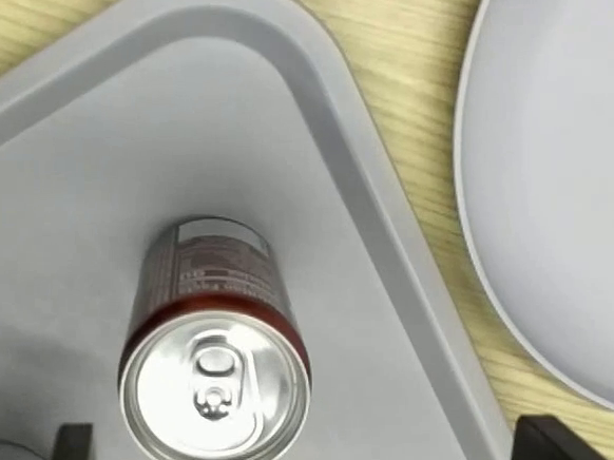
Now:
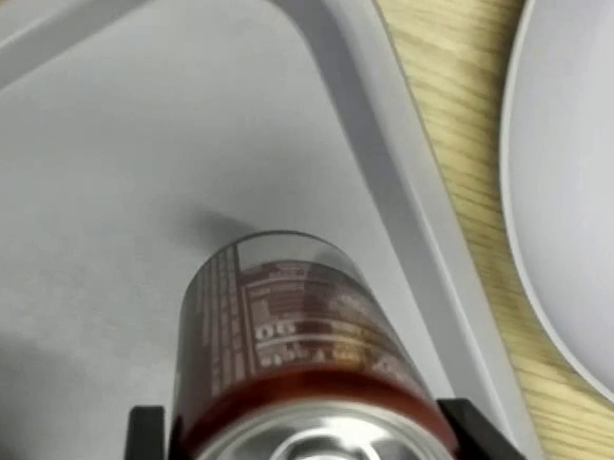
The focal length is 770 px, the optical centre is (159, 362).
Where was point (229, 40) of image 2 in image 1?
[219, 81]
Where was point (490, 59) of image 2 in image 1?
[443, 91]
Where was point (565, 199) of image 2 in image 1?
[516, 208]
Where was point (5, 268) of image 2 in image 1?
[34, 278]
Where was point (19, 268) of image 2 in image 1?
[45, 278]
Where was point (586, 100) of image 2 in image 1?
[528, 123]
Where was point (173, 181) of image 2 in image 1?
[175, 201]
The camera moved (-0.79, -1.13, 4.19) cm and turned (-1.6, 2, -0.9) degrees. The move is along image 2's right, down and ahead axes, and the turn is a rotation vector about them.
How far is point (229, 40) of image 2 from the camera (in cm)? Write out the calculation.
Match in image 1: (219, 81)
Lens distortion: small
With the camera's turn undone = (219, 81) rotated by (1.6, -2, 0.9) degrees = (197, 58)
Shift in x = 197 - 229 = -32 px
Pixels from centre = 197 - 159 = 38 px
Depth = (focal length * move right - pixels from centre * move ahead) / shift = (770 * (-0.79) - 38 * 4.19) / (-32) = (-608.3 - 159.22) / (-32) = -767.52 / (-32) = 24.0 cm
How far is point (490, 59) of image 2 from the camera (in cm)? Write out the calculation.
Match in image 1: (443, 91)
Lens distortion: small
With the camera's turn undone = (443, 91) rotated by (1.6, -2, 0.9) degrees = (420, 74)
Shift in x = 420 - 490 = -70 px
Pixels from centre = 420 - 159 = 261 px
Depth = (focal length * move right - pixels from centre * move ahead) / shift = (770 * (-0.79) - 261 * 4.19) / (-70) = (-608.3 - 1093.59) / (-70) = -1701.89 / (-70) = 24.3 cm
